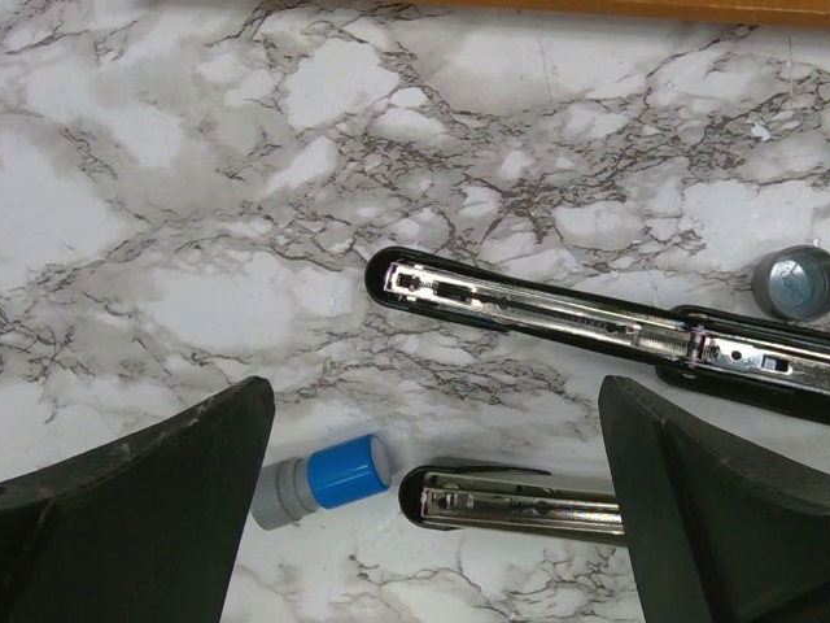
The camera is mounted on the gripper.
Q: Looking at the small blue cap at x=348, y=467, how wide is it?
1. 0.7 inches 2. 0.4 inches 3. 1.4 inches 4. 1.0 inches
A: 3
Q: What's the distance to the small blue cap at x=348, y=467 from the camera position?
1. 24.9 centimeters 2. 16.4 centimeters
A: 1
